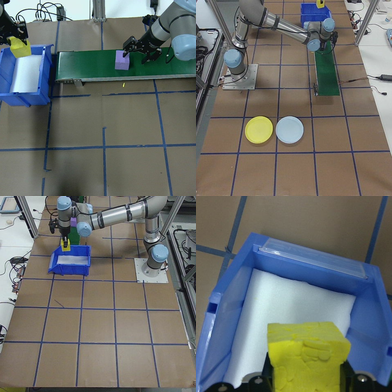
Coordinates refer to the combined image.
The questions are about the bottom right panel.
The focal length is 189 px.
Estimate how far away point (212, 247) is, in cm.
32.1
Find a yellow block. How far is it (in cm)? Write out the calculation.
Location: (306, 355)
Endpoints: (268, 357), (347, 357)
Size in pixels = 347 - 268 = 79 px
True size ~ 5.5 cm
Distance from the camera = focal length * true size / size in pixels = 189 * 5.5 / 79 = 13.2 cm
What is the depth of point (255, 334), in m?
0.292
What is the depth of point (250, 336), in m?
0.292
